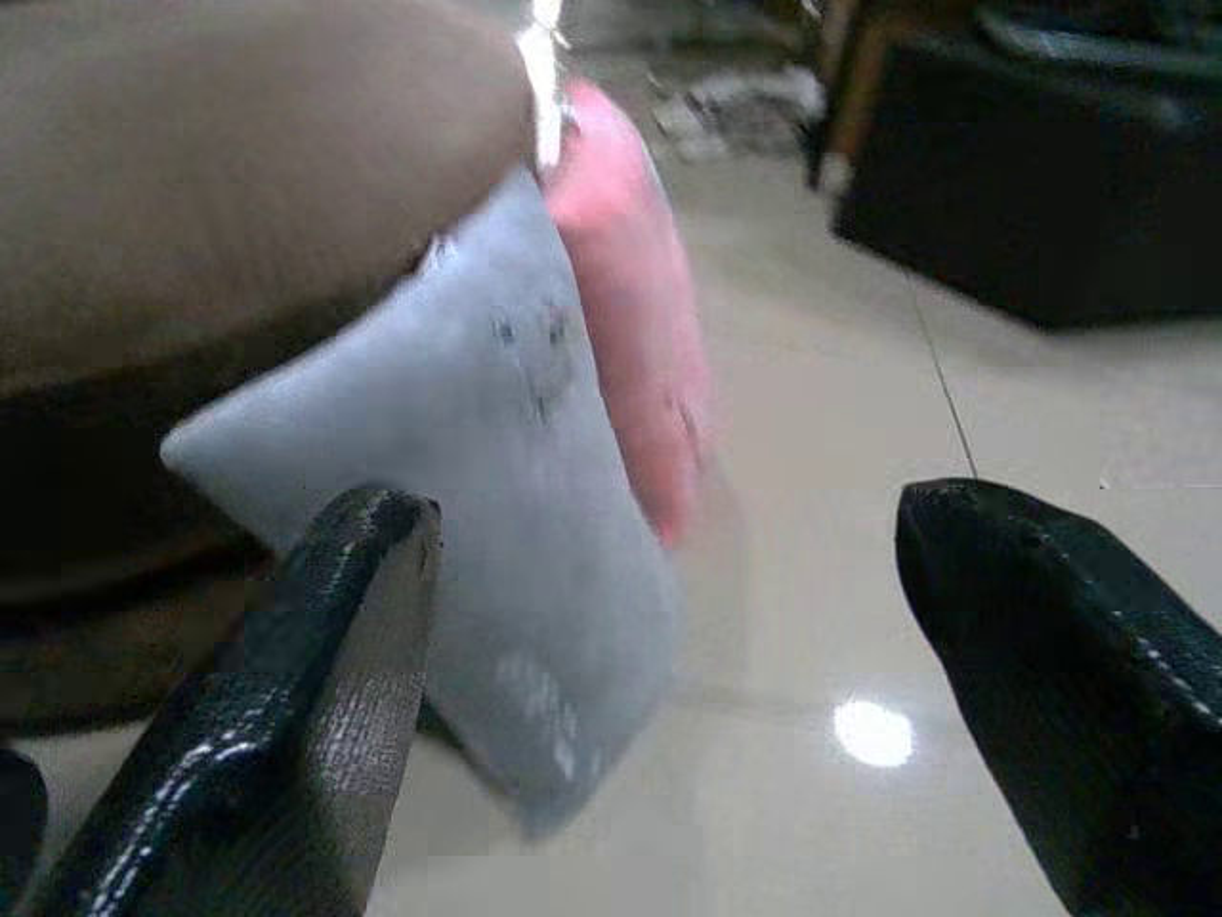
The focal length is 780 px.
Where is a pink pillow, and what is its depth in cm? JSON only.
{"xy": [608, 205], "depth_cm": 54.2}
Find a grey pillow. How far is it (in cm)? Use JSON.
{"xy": [455, 396], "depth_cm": 38.8}
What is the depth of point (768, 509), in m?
0.796
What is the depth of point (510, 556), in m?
0.441
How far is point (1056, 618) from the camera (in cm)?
7.0
